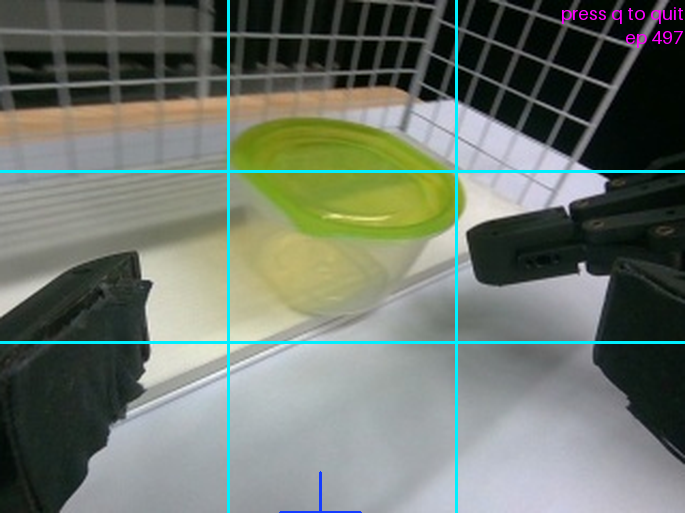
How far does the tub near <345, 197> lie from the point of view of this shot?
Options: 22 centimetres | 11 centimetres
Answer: 22 centimetres
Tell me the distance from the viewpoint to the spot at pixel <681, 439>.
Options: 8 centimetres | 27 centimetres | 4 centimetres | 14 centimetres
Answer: 8 centimetres
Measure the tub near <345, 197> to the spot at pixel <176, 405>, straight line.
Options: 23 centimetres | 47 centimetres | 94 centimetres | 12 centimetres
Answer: 12 centimetres
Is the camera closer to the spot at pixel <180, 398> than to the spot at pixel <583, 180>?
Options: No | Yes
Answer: Yes
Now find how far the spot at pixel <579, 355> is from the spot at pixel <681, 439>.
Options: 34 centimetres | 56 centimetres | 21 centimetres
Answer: 21 centimetres
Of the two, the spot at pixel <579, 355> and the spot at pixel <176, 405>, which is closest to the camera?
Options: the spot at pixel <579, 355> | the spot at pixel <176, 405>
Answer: the spot at pixel <176, 405>
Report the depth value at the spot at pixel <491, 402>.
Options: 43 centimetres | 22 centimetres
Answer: 22 centimetres
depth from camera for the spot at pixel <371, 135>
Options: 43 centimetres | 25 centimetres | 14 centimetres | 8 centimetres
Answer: 25 centimetres
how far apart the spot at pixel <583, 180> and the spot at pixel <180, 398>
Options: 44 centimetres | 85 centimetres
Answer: 44 centimetres
